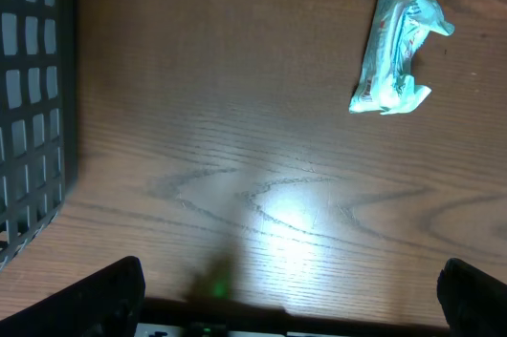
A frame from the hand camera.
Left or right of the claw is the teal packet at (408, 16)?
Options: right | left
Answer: right
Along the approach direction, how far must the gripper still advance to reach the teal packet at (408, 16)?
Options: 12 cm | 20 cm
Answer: 20 cm
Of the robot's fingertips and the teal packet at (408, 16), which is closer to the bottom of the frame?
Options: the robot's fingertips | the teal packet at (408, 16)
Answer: the robot's fingertips
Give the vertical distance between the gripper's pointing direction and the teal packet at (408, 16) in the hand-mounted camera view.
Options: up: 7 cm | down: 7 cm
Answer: up: 7 cm
